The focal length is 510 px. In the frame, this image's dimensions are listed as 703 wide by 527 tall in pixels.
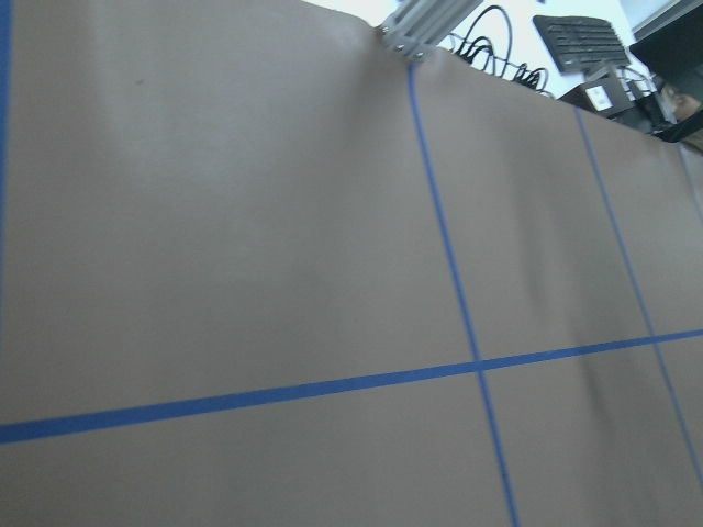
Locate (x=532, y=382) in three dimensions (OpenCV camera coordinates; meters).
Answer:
(0.194, 0.126, 0.549)

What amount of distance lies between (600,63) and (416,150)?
2.953 ft

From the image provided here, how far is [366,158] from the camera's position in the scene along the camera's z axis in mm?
518

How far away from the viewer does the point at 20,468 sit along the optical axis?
274 millimetres

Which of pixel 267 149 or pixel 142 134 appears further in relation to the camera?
pixel 267 149

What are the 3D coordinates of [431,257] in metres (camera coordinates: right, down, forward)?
(0.082, -0.008, 0.524)

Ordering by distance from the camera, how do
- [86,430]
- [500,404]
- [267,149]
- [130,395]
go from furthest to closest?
[500,404] → [267,149] → [130,395] → [86,430]

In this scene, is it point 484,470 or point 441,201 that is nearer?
point 484,470

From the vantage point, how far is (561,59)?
112.4 centimetres

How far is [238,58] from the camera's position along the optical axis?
0.463 metres

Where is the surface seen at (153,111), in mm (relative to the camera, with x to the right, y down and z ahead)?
(-154, -120, 395)

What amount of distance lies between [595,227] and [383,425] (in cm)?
51.4

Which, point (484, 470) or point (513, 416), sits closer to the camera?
point (484, 470)

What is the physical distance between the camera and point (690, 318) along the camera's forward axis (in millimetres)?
846

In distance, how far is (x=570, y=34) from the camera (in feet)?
3.958

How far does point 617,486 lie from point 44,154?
64.7 cm

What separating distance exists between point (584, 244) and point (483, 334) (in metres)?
0.289

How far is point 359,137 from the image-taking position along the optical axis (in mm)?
522

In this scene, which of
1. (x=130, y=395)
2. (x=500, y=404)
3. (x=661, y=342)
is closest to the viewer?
(x=130, y=395)

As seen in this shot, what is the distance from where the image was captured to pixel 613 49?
1.343m

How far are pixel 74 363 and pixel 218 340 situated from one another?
0.092 meters

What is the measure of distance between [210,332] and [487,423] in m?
0.283

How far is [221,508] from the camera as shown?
326 millimetres
